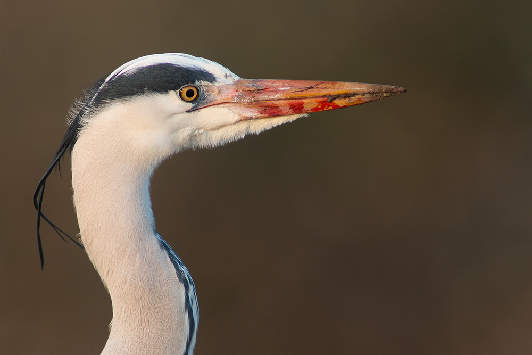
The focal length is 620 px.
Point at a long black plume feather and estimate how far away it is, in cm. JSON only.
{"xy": [57, 164], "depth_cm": 44.5}
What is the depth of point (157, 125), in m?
0.400
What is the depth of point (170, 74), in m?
0.397
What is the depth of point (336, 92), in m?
0.420
